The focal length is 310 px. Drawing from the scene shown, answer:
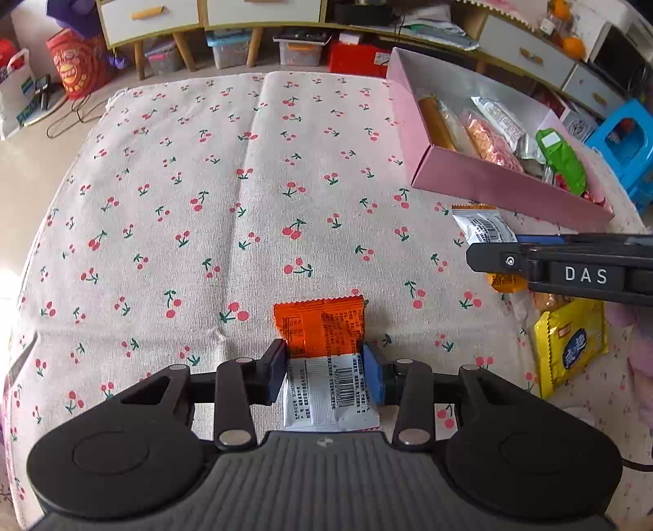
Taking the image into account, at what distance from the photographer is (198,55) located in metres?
0.825

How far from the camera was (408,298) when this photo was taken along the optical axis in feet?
0.603

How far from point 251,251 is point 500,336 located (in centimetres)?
17.5

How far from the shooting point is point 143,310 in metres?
0.165

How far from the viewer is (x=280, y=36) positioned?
30.14 inches

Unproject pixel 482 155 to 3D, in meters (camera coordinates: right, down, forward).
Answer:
(0.149, -0.115, 0.240)

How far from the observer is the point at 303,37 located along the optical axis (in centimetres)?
76.8

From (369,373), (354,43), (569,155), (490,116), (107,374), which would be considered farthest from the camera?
(354,43)

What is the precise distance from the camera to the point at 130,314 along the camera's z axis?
6.42 inches

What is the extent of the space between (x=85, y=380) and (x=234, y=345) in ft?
0.348

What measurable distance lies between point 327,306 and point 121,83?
4.274 feet

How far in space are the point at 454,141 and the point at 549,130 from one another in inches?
6.85

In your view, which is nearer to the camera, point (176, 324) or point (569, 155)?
point (176, 324)

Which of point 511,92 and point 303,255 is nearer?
point 303,255

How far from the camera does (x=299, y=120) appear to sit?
25.2 cm

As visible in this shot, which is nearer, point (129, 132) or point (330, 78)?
point (129, 132)

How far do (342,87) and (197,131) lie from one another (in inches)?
6.43

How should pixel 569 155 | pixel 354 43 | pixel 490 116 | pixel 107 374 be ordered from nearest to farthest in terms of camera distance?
pixel 107 374, pixel 569 155, pixel 490 116, pixel 354 43

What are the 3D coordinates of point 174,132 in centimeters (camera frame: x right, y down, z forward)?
(-13.9, -13.5, 23.5)

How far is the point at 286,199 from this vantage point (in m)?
0.209

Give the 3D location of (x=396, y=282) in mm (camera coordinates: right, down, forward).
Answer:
(46, 3, 188)

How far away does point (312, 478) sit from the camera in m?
0.048

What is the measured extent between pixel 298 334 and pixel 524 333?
16.0 centimetres
